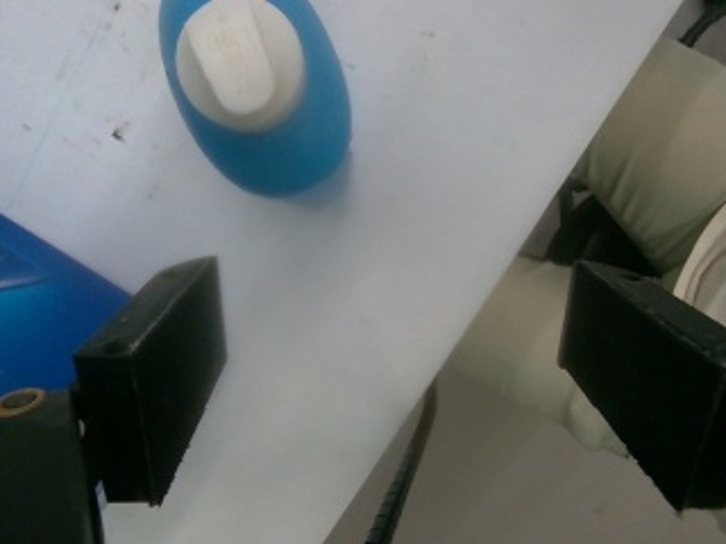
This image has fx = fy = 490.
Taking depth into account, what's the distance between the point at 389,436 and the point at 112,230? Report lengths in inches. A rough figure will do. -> 9 inches
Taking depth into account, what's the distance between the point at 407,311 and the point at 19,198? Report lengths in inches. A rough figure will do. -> 10 inches
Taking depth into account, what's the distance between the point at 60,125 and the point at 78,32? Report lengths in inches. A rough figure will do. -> 2 inches
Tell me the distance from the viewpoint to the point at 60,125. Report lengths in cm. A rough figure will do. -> 30 centimeters
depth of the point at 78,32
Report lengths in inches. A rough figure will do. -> 12 inches
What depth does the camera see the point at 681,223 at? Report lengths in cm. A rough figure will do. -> 46 centimeters
